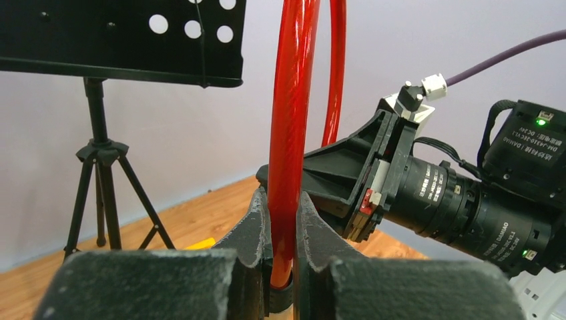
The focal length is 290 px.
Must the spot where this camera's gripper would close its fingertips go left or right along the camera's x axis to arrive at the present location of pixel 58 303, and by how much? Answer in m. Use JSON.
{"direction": "left", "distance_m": 0.024}

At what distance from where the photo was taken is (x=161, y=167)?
2.504 ft

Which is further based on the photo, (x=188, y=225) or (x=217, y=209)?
(x=217, y=209)

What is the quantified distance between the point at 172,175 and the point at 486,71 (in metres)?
0.82

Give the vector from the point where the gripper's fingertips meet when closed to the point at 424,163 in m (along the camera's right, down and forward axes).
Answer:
(0.108, -0.017, 0.076)

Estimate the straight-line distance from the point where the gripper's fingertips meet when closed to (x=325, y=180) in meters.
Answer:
0.08

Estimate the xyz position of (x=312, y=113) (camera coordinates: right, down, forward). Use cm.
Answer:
(8.1, -17.1, 99.0)

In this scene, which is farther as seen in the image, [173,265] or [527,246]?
[527,246]

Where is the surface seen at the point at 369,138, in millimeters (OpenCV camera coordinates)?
(67, -20, 238)

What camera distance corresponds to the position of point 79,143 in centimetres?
59.2

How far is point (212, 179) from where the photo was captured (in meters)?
0.92

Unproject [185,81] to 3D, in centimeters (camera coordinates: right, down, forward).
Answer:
(-14.2, -11.3, 39.9)

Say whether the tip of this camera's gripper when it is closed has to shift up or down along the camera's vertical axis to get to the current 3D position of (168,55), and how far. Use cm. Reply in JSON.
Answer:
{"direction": "up", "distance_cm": 16.2}

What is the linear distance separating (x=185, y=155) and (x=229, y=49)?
1.523 ft

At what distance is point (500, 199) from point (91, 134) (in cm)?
69.8

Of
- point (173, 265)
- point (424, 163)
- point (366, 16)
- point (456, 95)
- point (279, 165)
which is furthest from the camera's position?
point (366, 16)

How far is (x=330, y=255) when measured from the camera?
3.00 inches

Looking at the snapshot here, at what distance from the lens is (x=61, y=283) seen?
3.3 cm

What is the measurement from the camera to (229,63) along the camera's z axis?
0.42m

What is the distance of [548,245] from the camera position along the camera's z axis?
7.92 inches

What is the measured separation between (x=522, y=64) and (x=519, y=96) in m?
0.07

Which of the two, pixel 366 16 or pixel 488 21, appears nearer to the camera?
pixel 488 21

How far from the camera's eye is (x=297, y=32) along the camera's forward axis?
100mm

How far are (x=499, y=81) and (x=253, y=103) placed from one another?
2.135 feet

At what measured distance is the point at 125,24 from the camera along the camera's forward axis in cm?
35.3

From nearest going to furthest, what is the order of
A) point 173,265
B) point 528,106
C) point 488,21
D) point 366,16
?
point 173,265 → point 528,106 → point 488,21 → point 366,16

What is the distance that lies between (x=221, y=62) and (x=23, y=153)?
43.1 centimetres
